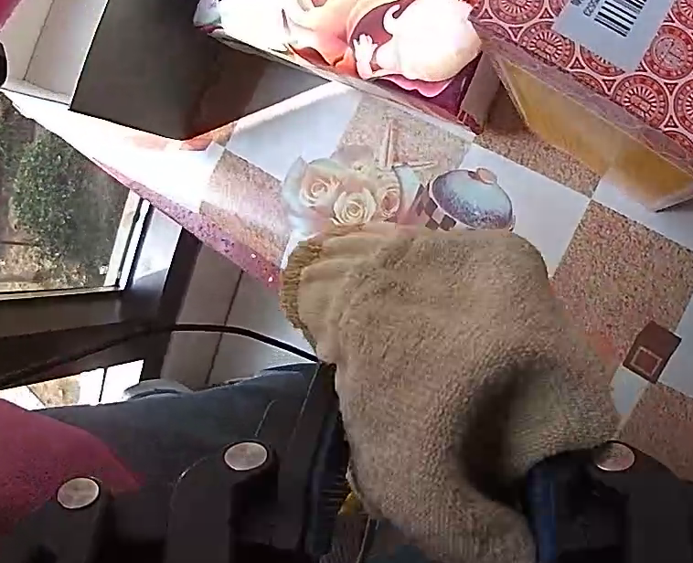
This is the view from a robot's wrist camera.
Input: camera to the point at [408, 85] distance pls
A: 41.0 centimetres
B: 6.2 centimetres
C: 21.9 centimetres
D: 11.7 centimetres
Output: C
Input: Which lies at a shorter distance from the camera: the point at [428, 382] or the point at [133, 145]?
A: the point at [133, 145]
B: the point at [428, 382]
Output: B
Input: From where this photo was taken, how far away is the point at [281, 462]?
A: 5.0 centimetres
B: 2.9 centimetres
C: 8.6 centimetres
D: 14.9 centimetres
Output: C
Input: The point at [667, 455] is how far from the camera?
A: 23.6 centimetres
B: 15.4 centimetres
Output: A
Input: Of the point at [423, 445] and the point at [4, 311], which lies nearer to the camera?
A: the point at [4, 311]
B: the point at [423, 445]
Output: B
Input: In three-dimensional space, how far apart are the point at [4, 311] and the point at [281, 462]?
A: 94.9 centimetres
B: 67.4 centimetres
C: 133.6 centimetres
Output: B
